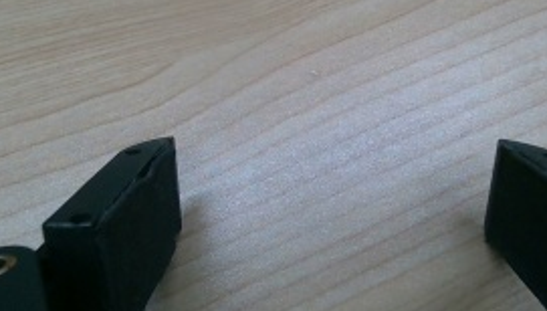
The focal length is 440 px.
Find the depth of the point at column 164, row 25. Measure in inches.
Maybe 5.4 inches.
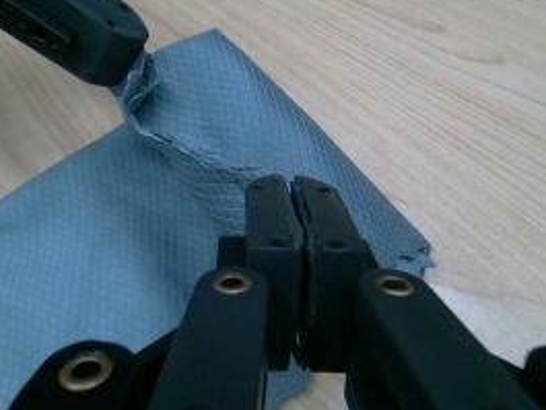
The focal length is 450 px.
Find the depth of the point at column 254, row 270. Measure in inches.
Maybe 2.8 inches.
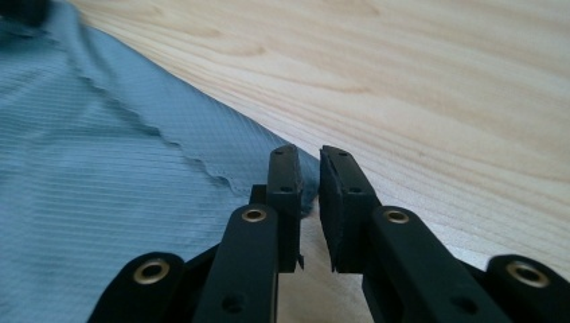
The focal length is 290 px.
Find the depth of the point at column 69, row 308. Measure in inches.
Maybe 4.1 inches.
